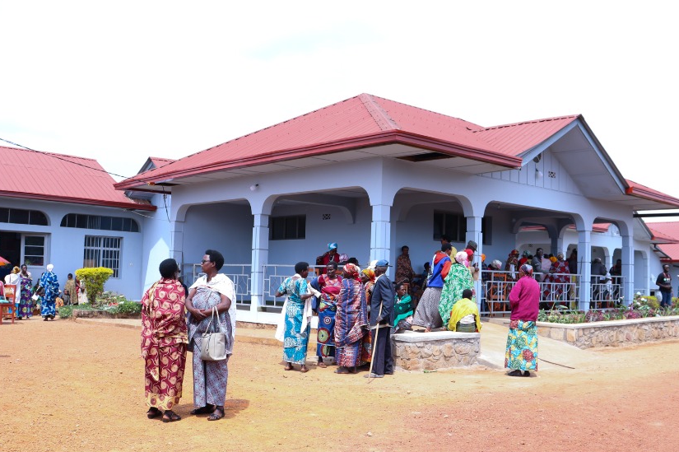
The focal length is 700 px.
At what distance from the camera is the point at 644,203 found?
58.9 ft

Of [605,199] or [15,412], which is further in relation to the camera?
[605,199]

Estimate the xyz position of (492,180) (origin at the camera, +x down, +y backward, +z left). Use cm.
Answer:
(-92, -1403, -311)

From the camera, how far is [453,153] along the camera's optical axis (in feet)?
37.1

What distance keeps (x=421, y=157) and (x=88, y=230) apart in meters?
12.7

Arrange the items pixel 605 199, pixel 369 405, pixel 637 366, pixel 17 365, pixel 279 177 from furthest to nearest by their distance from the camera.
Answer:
pixel 605 199, pixel 279 177, pixel 637 366, pixel 17 365, pixel 369 405

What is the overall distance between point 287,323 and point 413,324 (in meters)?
2.53

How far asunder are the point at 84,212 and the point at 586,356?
49.7 ft

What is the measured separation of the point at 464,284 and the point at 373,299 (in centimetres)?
216

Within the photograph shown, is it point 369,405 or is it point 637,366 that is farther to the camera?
point 637,366

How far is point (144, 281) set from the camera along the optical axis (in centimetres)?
2152

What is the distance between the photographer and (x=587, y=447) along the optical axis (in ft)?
18.1

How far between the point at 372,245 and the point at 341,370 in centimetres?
293

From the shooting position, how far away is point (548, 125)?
14.6 meters

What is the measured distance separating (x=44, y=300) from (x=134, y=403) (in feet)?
36.0

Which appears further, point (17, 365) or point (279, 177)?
point (279, 177)

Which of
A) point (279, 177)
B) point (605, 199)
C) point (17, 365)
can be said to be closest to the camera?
point (17, 365)

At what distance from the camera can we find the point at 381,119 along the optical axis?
1212cm

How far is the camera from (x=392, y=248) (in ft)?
50.9

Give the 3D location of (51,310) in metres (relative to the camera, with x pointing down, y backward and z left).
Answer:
(2.03, -17.11, 6.87)

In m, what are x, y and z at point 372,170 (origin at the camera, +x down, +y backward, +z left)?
(-0.95, -12.08, -0.57)

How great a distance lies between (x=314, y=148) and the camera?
1186cm

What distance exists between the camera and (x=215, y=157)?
15.6 m
